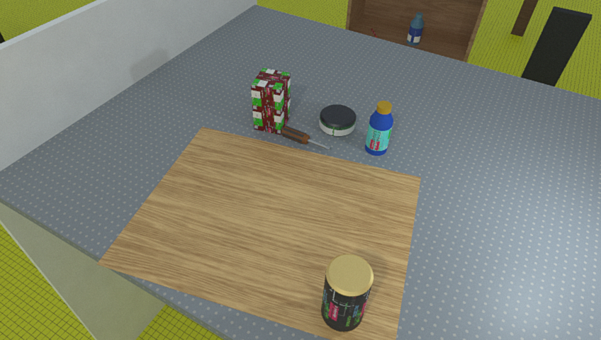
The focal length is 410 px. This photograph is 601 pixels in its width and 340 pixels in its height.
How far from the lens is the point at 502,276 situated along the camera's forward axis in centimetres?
70.9

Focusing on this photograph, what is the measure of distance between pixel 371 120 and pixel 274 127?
0.221 m

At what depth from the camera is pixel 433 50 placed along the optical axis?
1866 millimetres

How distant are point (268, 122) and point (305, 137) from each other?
0.095 meters

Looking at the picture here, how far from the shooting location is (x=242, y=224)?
2.538 feet

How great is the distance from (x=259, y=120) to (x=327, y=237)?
0.335 meters

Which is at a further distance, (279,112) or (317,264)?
(279,112)

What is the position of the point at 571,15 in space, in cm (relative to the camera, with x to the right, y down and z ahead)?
(147.7, -84.0, 225.0)

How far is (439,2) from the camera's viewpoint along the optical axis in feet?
6.328

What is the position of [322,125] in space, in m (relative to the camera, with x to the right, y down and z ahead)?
(0.050, -0.104, 0.956)

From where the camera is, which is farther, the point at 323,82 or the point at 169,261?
the point at 323,82

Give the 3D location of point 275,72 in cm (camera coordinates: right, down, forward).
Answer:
(-5.6, -21.6, 91.5)

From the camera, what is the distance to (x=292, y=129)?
3.063 feet

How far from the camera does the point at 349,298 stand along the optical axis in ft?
1.816

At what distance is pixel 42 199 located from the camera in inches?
31.75

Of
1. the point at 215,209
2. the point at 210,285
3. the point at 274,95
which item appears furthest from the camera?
the point at 274,95

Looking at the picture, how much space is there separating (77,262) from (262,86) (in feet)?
2.436

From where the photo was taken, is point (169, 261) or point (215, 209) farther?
point (215, 209)

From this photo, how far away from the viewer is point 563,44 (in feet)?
7.720

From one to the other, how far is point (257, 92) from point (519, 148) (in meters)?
0.607

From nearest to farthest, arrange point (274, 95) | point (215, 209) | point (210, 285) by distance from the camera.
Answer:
point (210, 285)
point (215, 209)
point (274, 95)

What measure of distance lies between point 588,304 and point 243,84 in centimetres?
87.5

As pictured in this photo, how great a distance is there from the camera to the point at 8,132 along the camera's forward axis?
84.1 cm
